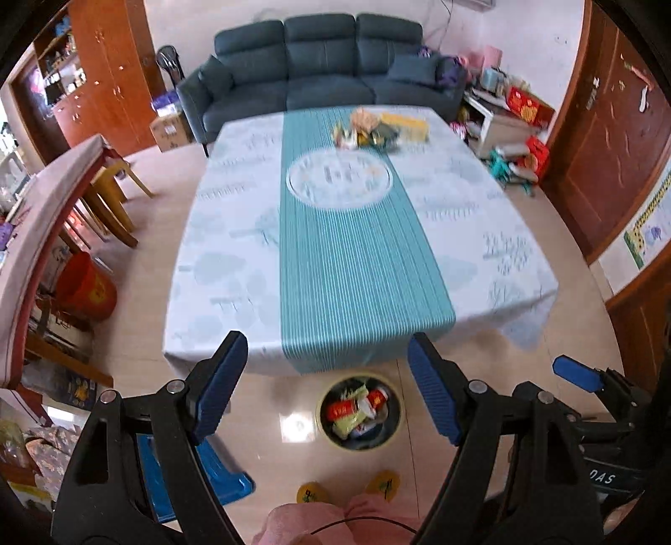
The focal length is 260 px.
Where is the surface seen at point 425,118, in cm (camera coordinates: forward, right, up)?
(70.0, 31.3, 47.7)

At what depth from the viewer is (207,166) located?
57.8 centimetres

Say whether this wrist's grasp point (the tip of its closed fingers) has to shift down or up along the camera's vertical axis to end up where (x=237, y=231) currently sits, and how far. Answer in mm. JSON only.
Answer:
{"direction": "up", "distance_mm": 96}

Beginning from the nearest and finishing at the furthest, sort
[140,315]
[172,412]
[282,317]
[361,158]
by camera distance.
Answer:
[172,412] < [282,317] < [361,158] < [140,315]

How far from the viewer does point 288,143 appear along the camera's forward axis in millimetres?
613

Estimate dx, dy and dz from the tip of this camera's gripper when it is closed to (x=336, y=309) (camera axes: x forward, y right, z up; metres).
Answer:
(0.220, 0.010, -0.027)

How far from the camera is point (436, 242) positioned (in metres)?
0.409

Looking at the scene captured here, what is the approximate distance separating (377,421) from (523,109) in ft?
7.775

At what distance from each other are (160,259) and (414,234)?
142.2 cm

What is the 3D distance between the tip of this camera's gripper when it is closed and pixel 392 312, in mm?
232

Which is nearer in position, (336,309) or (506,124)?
(336,309)

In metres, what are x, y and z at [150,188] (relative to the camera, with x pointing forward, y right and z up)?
(1.677, -1.469, 0.622)

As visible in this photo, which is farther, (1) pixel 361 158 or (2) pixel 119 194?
(2) pixel 119 194

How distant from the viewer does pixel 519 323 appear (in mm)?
417

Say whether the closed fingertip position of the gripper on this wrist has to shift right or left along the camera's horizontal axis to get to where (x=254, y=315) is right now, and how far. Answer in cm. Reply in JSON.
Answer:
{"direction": "left", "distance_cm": 10.6}

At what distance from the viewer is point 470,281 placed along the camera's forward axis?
363 mm

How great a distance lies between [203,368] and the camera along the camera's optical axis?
89mm

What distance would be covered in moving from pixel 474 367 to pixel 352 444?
0.570 m

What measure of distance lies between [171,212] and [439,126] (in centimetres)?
164.2

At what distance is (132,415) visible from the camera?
0.195 ft

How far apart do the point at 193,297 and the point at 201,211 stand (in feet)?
0.677

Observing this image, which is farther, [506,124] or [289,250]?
[506,124]

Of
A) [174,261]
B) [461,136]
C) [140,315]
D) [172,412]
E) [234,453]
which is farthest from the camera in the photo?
[461,136]

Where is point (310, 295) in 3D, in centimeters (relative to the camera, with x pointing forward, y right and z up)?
(36.7, -2.7, -4.4)

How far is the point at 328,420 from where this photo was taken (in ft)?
2.447

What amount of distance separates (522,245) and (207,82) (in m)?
2.179

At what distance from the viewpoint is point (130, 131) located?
185.5cm
